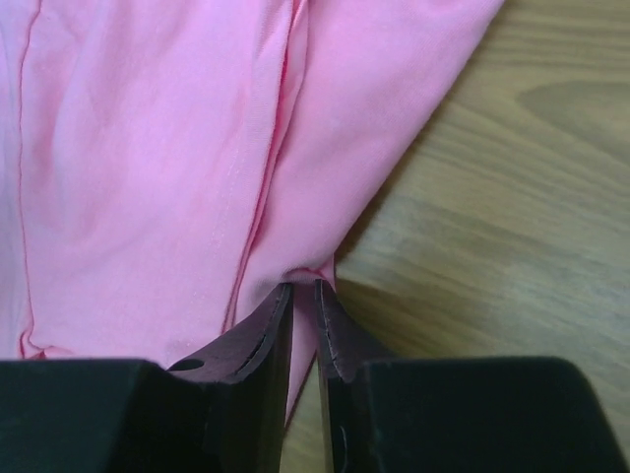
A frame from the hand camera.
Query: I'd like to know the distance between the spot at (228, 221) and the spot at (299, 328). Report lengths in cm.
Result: 5.1
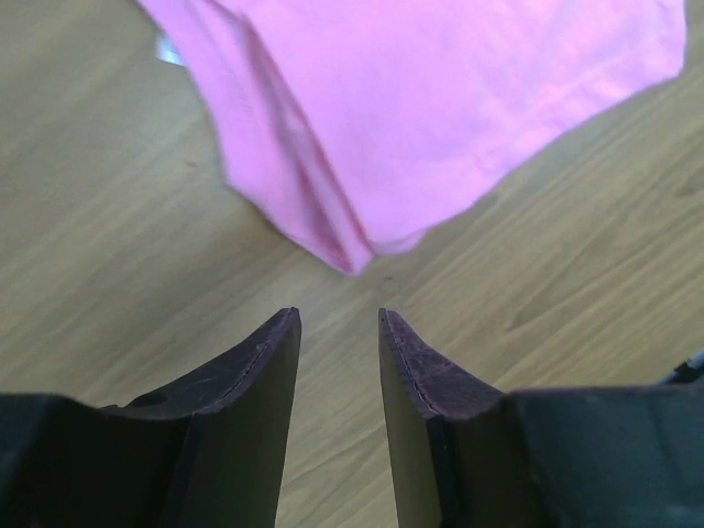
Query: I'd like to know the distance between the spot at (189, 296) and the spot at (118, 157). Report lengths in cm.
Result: 7.1
